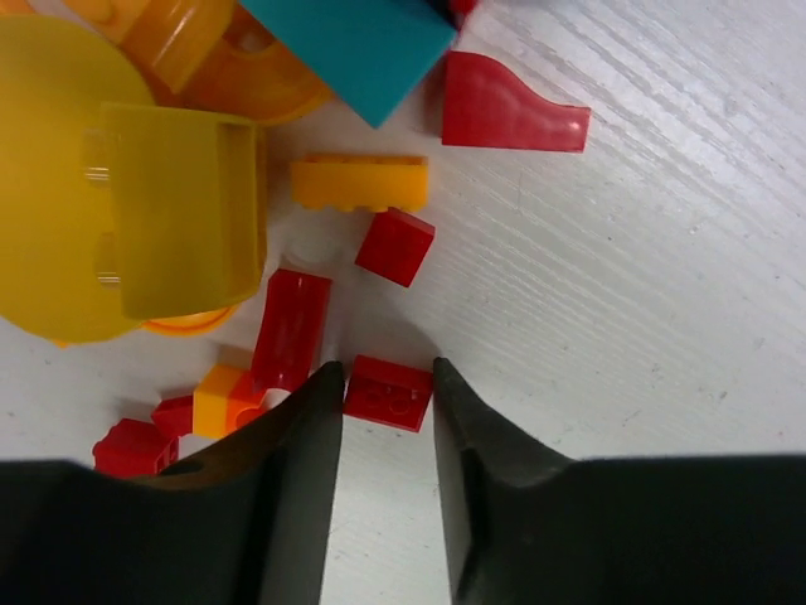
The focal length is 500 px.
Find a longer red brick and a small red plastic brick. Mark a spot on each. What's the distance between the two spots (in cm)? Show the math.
Longer red brick: pixel (291, 330), depth ≈ 13.8 cm
Small red plastic brick: pixel (388, 392), depth ≈ 14.7 cm
Gap across the image ≈ 3.2 cm
Depth gap = 14.7 - 13.8 = 0.9 cm
Distance = √(gap across the image² + depth gap²) = √(3.2² + 0.9²) = 3.3 cm
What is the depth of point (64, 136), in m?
0.09
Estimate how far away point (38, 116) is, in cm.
9.0
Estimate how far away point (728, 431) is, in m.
0.15
